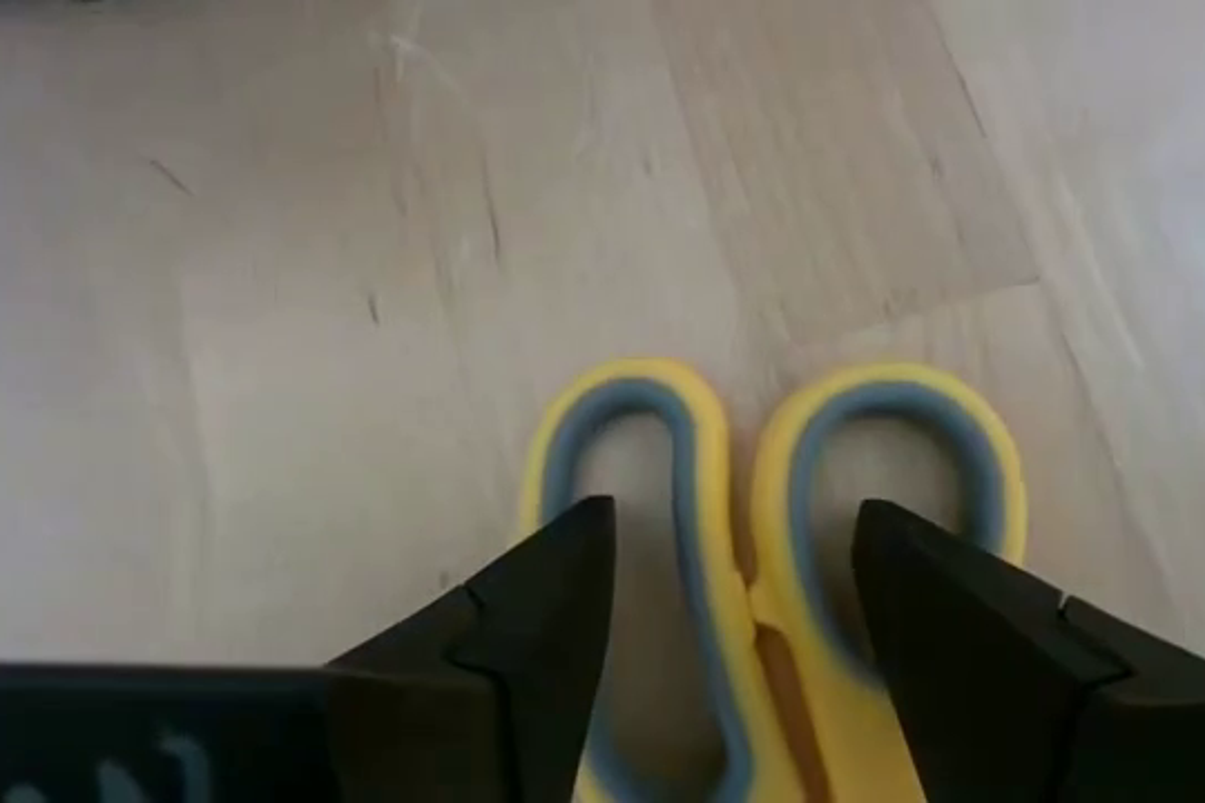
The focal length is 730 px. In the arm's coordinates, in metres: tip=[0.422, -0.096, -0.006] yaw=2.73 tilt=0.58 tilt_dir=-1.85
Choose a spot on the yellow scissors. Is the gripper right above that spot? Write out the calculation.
Yellow scissors: at (632, 387)
Going straight down, the gripper lands at: (722, 535)
Gap right in the picture ~ -0.014 m
Gap up in the picture ~ 0.021 m
Picture right, in the arm's axes = (cos(yaw), sin(yaw)) = (cos(2.73), sin(2.73)) = (-0.916, 0.400)
Picture up, in the arm's axes = (-sin(yaw), cos(yaw)) = (-0.400, -0.916)
Move = gap right * picture right + gap up * picture up = -0.014 * (-0.916, 0.400) + 0.021 * (-0.400, -0.916) = (0.004, -0.025) m
Target = tip + move = (0.422, -0.096) + (0.004, -0.025) = (0.426, -0.121) m
Length of the move = sqrt(0.004**2 + (-0.025)**2) = 0.025 m
Lined up (within 0.02 m)? 0.025 >= 0.02, so no
